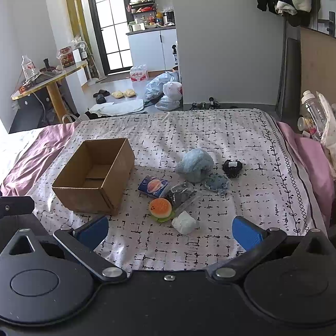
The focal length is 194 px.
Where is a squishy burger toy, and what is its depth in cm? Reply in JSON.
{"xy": [161, 208], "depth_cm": 40.8}
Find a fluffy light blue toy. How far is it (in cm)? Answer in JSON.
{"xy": [196, 163], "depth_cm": 45.6}
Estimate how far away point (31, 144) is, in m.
0.795
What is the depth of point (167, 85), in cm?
159.7
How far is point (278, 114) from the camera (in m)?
1.475
